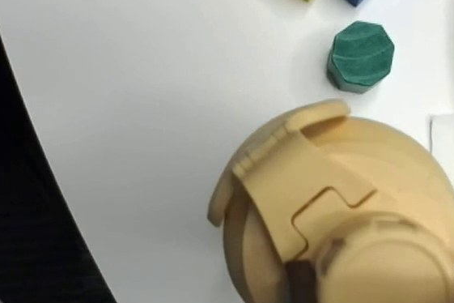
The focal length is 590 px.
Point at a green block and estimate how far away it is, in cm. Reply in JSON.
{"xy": [361, 55], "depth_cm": 37.9}
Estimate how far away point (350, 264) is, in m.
0.155
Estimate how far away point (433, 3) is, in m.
0.415
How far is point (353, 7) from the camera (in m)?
0.416
